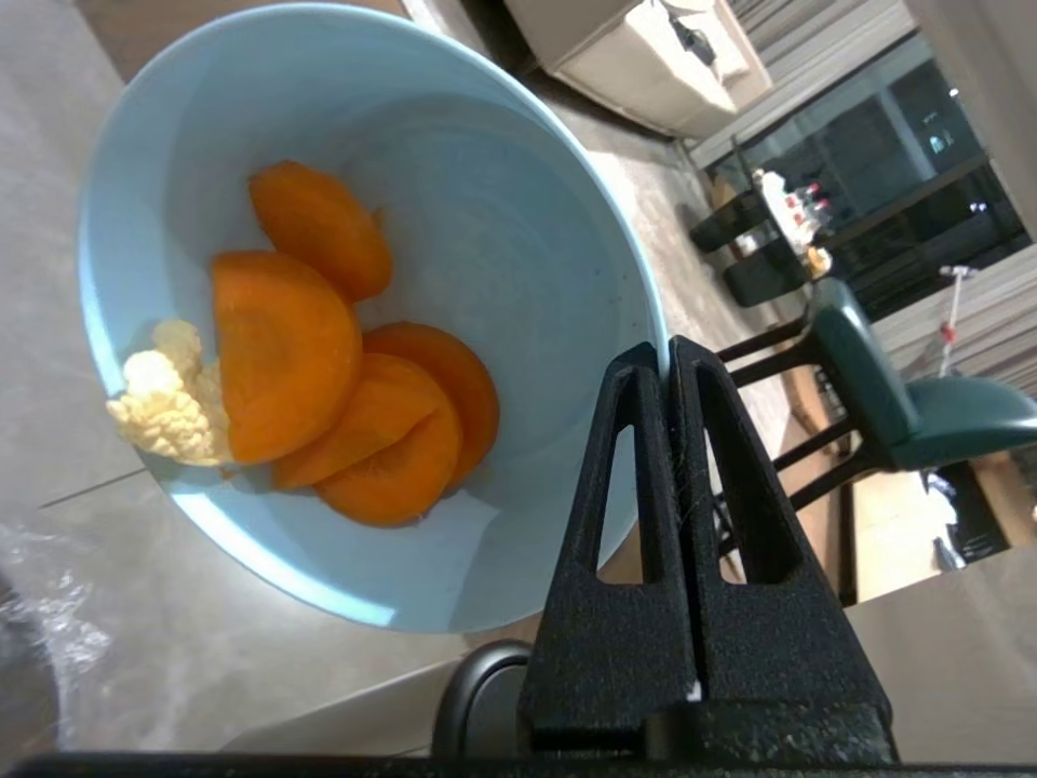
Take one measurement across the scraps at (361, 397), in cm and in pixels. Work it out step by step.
Actual span ~ 6.6 cm
Edges: (212, 296), (470, 471)
Span in the image = sqrt((470 - 212)**2 + (471 - 296)**2) = 312 px
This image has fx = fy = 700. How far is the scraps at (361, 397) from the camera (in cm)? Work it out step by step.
Depth = focal length * actual span / span in the image = 700 * 6.6 / 312 = 14.8 cm
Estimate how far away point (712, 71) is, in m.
3.591
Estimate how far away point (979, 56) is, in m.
0.516
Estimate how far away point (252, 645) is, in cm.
72.5
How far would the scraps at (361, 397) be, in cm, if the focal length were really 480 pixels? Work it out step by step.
Depth = focal length * actual span / span in the image = 480 * 6.6 / 312 = 10.2 cm
